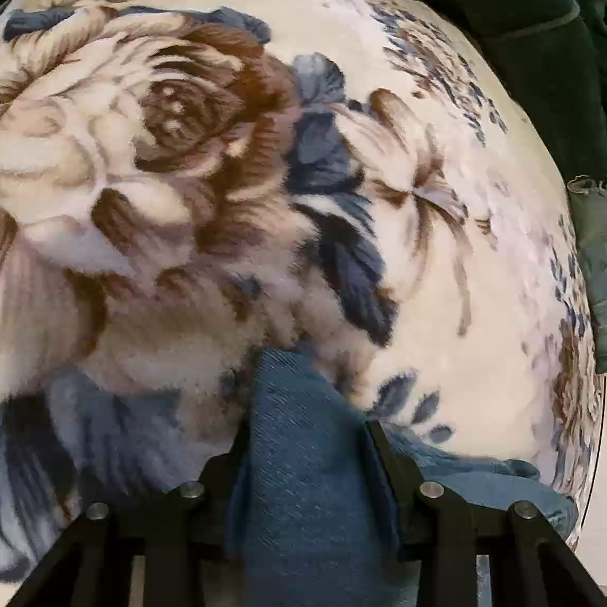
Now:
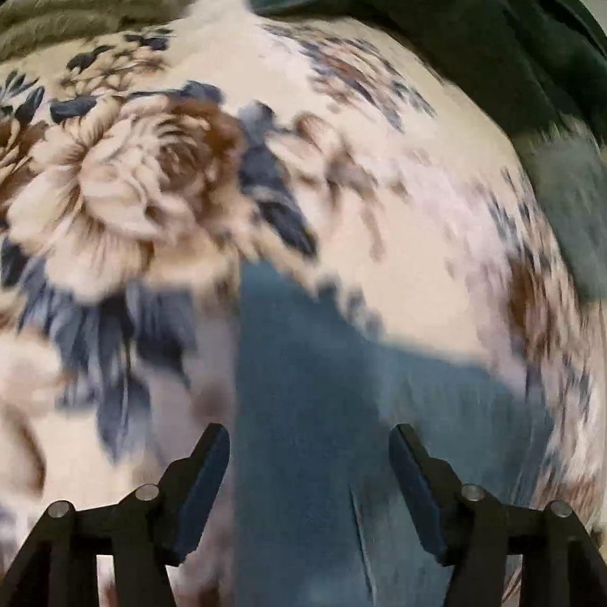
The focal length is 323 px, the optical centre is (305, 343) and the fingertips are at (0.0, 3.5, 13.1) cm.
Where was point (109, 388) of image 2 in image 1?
[40, 556]
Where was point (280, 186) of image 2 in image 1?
[350, 193]
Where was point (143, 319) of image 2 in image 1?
[88, 446]
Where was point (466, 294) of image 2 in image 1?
[532, 377]
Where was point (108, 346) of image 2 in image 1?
[26, 489]
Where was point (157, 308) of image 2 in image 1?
[114, 427]
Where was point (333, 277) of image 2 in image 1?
[411, 364]
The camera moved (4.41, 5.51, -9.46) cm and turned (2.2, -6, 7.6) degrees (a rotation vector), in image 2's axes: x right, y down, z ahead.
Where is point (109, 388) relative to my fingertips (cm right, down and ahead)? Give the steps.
Match in image 1: (40, 556)
Lens distortion: too large to triangulate
Estimated depth ≈ 15.8 cm
Right of the camera ≈ -11.2 cm
Down from the camera ≈ 2.6 cm
From the fingertips = (right, down, depth) − fingertips = (-11.2, 2.6, 15.8) − (0.0, 3.5, 13.1) = (-11.2, -0.9, 2.7) cm
Would the fingertips close on that exact spot? no
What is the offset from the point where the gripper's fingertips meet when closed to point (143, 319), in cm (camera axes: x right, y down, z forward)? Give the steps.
Match in image 1: (88, 446)
Lens distortion: too large to triangulate
Estimated depth ≈ 17.3 cm
Right of the camera ≈ -9.6 cm
Down from the camera ≈ -1.4 cm
From the fingertips = (right, down, depth) − fingertips = (-9.6, -1.4, 17.3) − (0.0, 3.5, 13.1) = (-9.6, -4.9, 4.2) cm
Would the fingertips close on that exact spot? no
